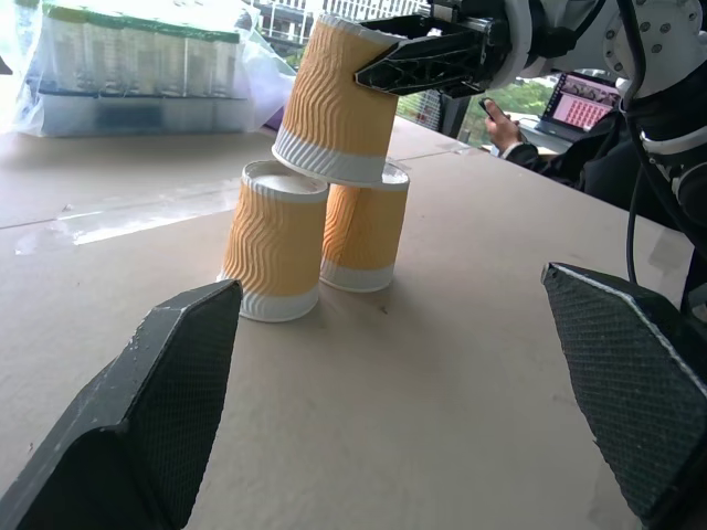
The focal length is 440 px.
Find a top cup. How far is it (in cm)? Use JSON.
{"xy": [337, 124], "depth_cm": 24.0}
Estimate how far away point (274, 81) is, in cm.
56.6
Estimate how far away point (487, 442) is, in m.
0.23
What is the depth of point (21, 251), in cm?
26.2
